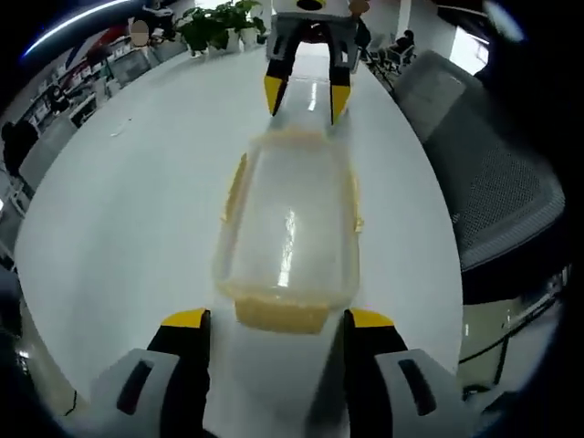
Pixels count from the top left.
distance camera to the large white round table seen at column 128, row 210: 174mm
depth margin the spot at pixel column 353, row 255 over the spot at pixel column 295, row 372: 43mm
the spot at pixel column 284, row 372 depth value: 105mm
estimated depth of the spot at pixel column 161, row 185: 190mm
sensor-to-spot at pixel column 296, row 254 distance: 150mm
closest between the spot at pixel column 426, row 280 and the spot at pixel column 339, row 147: the spot at pixel column 426, row 280
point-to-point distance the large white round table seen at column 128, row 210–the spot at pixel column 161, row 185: 55mm
